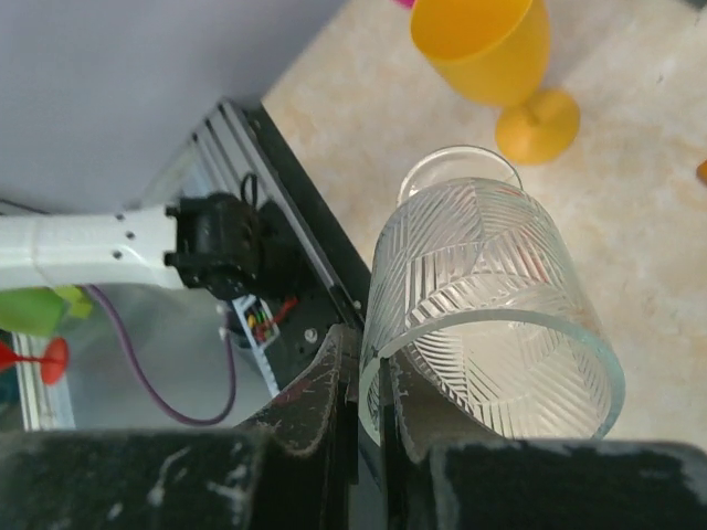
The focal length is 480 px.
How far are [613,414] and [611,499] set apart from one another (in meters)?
0.115

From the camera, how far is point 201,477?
0.105 feet

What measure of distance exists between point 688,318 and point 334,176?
0.372 m

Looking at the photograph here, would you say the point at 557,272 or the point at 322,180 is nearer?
the point at 557,272

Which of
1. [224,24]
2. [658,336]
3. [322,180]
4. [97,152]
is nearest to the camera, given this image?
[658,336]

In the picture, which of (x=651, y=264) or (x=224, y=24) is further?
(x=224, y=24)

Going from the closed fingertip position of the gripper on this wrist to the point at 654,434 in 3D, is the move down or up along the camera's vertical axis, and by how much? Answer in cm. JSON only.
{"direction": "down", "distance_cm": 9.8}

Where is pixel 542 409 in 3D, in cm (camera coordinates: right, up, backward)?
(5.9, -4.5, -14.6)

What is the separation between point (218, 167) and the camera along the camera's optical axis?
0.673 metres

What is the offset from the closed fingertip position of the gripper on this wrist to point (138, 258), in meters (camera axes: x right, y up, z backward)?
(-0.186, 0.027, -0.264)

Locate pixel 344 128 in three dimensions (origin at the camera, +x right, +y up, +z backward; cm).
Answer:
(-1.0, 15.8, -55.7)

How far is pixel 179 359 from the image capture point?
0.620 m

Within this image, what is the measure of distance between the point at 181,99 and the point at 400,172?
35.6cm

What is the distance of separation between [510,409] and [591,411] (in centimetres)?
2.5

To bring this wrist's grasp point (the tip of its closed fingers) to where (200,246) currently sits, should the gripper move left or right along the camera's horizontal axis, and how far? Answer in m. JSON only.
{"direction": "left", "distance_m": 0.137}

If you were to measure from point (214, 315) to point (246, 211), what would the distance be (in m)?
0.203

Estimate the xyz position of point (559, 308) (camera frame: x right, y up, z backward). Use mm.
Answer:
(50, -11, -113)

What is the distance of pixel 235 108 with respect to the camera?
689mm

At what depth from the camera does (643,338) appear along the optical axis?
0.337 meters

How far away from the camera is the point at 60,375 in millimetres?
780

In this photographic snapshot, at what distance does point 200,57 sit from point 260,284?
13.80 inches

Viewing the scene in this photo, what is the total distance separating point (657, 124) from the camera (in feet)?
1.194

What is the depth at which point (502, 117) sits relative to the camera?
17.28 inches

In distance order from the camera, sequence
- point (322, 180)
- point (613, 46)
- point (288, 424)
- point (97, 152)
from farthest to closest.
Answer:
point (97, 152), point (322, 180), point (613, 46), point (288, 424)

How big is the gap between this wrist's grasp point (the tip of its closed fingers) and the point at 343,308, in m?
0.346

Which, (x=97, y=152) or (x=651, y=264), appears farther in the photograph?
(x=97, y=152)

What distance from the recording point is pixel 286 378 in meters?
0.505
